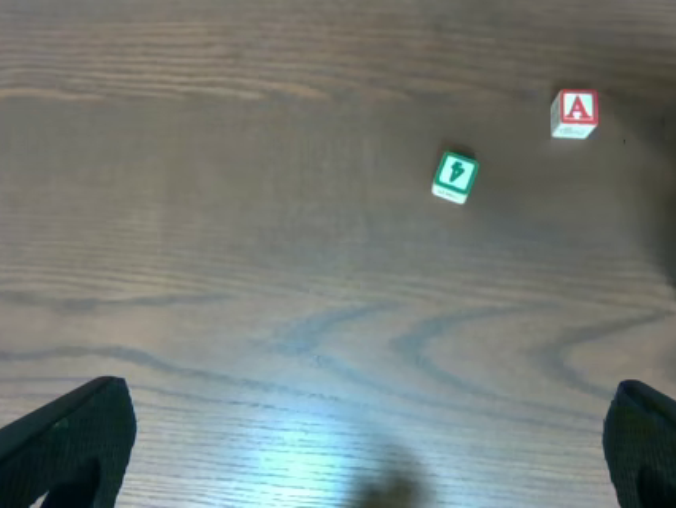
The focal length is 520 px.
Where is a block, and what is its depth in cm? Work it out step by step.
Location: (576, 102)
Opposite edges: (575, 91), (575, 137)
Apparent span = 137 − 91 = 46 px
Real span ≈ 3.7 cm
Distance = focal length × real span / apparent span = 520 × 3.7 / 46 = 41.8 cm
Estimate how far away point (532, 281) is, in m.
0.420
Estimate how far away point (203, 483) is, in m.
0.411
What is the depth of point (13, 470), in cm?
6.5
